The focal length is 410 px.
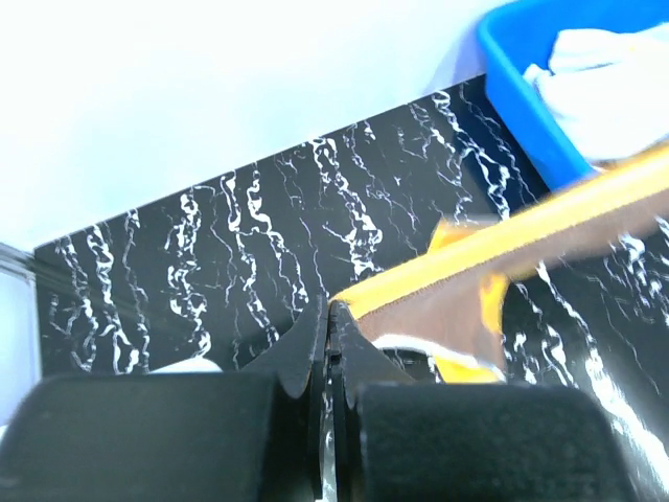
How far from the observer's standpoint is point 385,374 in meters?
0.08

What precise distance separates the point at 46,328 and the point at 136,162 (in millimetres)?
289

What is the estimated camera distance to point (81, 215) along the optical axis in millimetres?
647

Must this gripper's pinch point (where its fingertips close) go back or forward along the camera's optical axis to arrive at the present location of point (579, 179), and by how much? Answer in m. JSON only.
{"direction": "forward", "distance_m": 0.323}

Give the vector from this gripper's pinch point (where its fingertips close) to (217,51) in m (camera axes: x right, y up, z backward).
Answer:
(-0.138, 0.260, -0.331)

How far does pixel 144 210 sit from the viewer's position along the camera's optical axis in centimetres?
66.8

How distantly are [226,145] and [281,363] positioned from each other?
1.945 ft

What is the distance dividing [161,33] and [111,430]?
1.665ft

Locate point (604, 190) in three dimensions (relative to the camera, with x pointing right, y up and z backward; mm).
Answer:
(90, 21, -135)

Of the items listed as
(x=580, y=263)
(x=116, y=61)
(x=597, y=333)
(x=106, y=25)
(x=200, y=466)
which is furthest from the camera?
(x=580, y=263)

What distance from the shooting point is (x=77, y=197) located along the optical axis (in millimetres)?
608

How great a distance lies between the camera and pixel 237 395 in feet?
0.13

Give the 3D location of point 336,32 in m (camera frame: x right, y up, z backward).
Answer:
(0.000, 0.281, -0.513)

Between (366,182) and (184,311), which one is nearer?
(184,311)

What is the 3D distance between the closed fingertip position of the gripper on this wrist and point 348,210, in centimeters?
47.9

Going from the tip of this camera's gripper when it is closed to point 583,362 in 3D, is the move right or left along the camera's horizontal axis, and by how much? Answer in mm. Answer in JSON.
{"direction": "right", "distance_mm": 310}

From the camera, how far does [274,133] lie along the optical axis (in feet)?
2.09

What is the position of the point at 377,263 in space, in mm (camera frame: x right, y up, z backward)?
(60, -12, -584)

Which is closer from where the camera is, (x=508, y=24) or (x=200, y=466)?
(x=200, y=466)

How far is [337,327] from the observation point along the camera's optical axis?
11.1cm

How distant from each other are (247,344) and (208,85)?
346 millimetres

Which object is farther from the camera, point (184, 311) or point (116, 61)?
point (184, 311)

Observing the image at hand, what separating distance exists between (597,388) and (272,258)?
0.46 meters

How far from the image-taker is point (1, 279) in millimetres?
636

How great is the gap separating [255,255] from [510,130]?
0.43 metres

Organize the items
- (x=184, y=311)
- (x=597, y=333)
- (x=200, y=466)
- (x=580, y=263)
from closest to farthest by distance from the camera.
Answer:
(x=200, y=466) → (x=597, y=333) → (x=580, y=263) → (x=184, y=311)

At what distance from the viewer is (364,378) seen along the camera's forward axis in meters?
0.08
